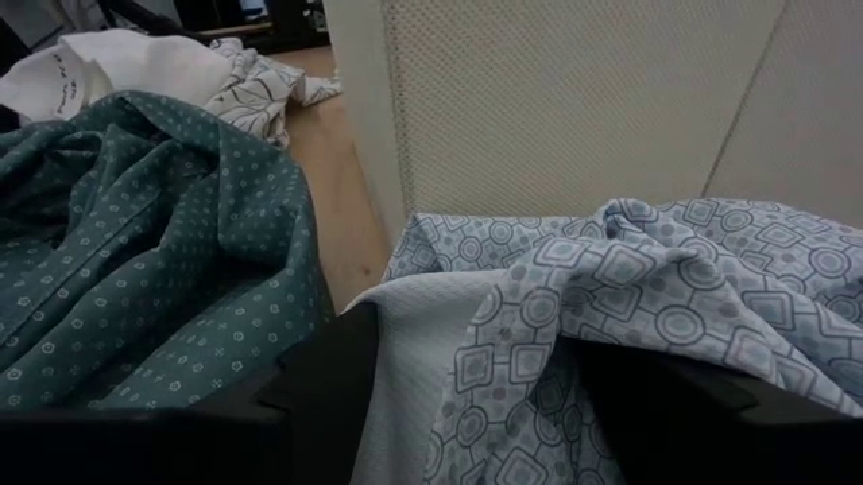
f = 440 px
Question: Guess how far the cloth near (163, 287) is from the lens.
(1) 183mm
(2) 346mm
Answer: (1)

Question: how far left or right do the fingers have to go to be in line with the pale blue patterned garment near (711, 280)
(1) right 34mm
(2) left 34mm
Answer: (1)

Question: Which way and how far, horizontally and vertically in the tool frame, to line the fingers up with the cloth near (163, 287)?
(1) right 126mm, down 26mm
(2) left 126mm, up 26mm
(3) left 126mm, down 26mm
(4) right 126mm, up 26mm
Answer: (3)

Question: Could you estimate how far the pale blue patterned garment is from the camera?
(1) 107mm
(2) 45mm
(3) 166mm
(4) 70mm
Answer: (4)

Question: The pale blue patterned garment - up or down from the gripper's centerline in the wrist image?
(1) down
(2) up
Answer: (2)

